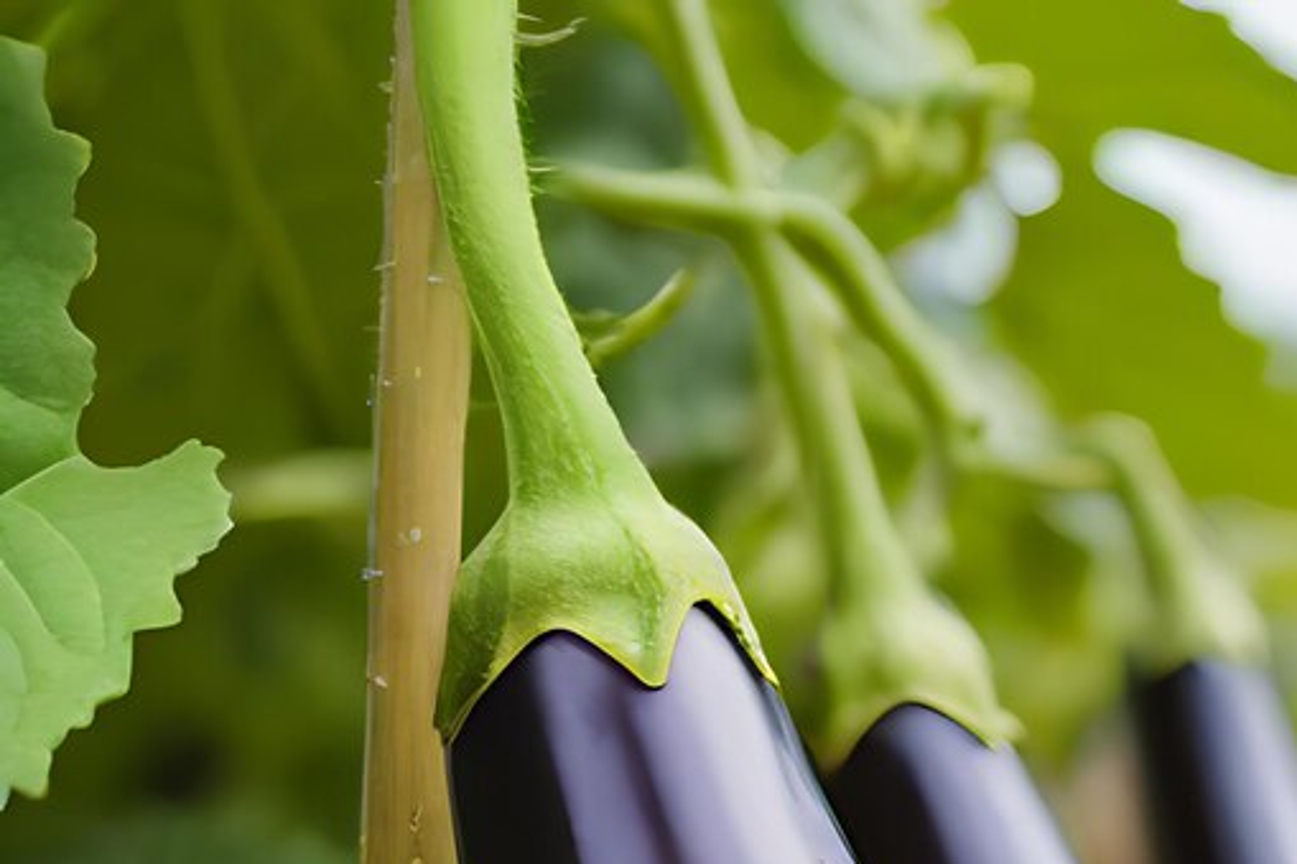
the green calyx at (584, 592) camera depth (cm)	57.8
